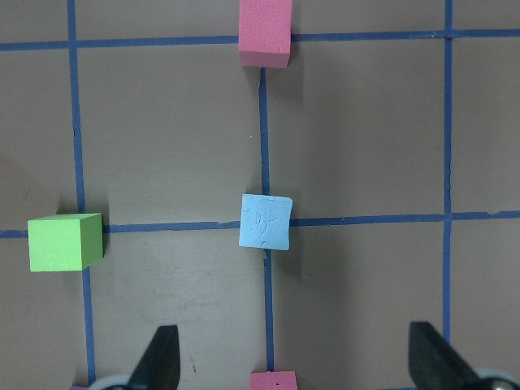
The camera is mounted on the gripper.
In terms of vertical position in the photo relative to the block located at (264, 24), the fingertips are further down.
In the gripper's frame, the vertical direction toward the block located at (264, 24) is up.
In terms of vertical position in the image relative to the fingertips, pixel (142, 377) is further down.
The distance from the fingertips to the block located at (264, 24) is 38.4 centimeters.
